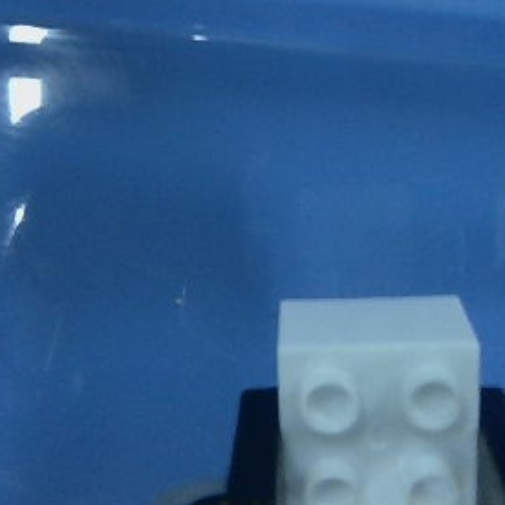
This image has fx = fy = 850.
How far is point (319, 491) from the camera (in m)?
0.141
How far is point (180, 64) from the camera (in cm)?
18.6
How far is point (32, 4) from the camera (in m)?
0.176
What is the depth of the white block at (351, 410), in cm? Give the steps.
Real size ≈ 3.2 cm
Endpoints: (280, 410), (476, 410)
Apparent size = 476 - 280 = 196 px
Distance from the camera = focal length · real size / apparent size = 850 · 3.2 / 196 = 13.9 cm
